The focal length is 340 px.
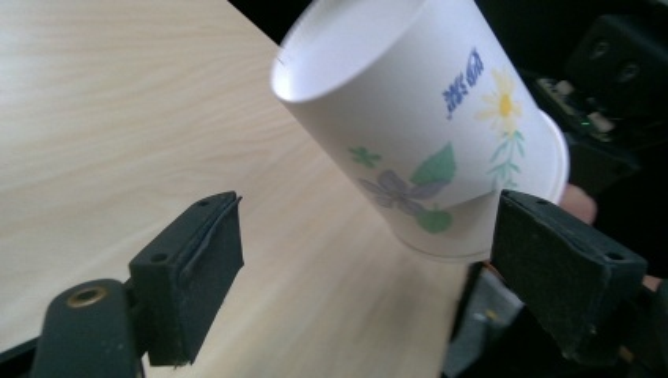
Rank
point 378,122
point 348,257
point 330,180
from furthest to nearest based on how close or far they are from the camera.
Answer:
point 330,180, point 348,257, point 378,122

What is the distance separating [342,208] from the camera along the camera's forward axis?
34.0 cm

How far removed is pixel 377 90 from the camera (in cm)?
7.7

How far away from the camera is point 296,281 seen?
10.11 inches

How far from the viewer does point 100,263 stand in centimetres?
19.3

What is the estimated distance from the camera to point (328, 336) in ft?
0.791

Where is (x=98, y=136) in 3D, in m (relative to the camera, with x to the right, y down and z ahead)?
(-0.170, -0.038, 0.245)

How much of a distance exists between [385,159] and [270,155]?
0.254m

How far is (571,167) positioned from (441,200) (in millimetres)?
89

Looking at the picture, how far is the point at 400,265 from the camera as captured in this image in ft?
1.086

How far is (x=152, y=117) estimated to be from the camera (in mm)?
284

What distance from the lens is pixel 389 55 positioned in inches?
2.86

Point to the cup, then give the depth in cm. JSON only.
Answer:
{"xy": [426, 118], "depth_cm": 8.3}

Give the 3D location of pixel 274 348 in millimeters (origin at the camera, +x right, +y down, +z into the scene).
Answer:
(-37, 102, 215)

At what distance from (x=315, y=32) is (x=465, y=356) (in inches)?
12.21

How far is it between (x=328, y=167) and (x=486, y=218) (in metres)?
0.264

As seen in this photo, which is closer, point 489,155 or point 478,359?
point 489,155
